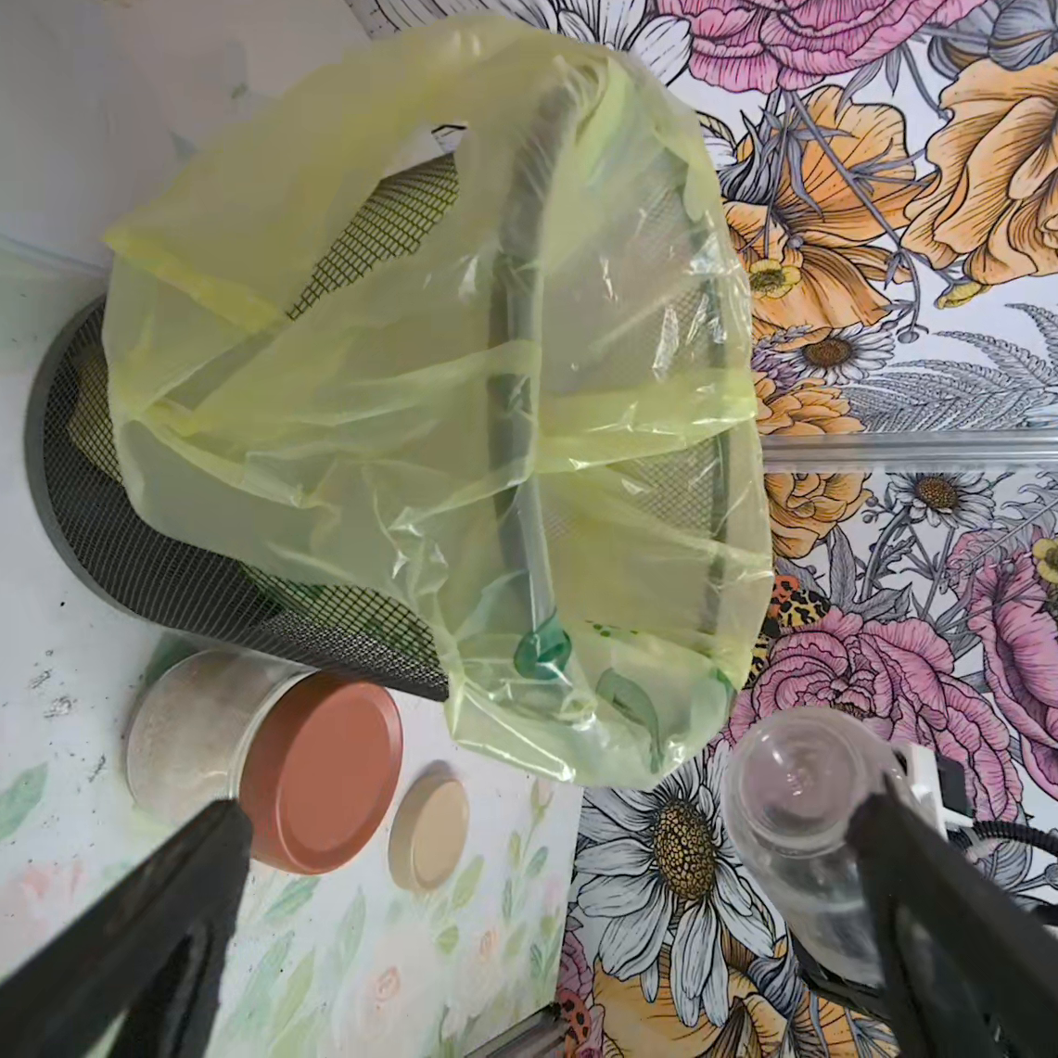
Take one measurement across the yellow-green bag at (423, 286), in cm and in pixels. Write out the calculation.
True span ≈ 17.9 cm
Edge pixels: (404, 34), (460, 743)
Apparent span = √((460 - 404)² + (743 - 34)²) = 711 px
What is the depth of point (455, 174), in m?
0.155
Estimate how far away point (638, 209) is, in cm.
25.6
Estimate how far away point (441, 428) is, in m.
0.140
